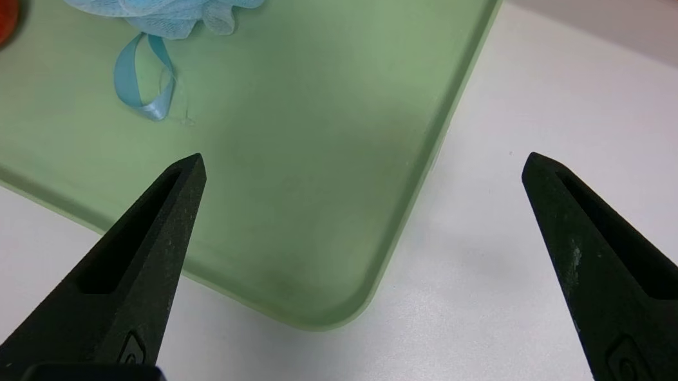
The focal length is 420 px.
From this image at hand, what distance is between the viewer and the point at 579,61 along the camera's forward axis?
0.829ft

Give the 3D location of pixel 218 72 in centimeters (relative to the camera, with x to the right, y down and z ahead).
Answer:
(-7.2, -7.0, 24.6)

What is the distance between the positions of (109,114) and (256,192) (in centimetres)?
10.0

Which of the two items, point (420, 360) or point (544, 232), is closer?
point (544, 232)

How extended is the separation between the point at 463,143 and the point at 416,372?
0.13m

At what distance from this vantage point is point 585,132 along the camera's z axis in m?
0.25

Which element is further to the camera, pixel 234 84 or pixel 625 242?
pixel 234 84

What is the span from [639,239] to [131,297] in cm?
9.8

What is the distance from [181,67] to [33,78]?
0.09m

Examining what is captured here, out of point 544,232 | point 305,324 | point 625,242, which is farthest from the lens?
point 305,324

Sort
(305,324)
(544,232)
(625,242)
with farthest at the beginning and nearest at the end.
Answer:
(305,324) → (544,232) → (625,242)

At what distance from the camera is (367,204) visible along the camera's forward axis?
0.24 m

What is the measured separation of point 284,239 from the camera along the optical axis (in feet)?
0.77

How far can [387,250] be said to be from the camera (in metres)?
0.23

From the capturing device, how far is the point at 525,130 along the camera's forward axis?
0.25 metres

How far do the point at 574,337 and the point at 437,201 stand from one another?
106mm

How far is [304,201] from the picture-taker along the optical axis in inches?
9.37

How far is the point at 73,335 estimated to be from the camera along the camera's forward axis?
0.207 feet

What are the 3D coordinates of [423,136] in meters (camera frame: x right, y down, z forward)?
(0.048, -0.031, 0.243)

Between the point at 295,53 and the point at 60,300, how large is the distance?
0.21 metres

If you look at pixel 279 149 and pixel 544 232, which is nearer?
pixel 544 232

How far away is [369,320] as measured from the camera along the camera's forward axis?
0.23 m

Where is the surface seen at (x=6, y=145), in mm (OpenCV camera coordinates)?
(-197, -27, 239)
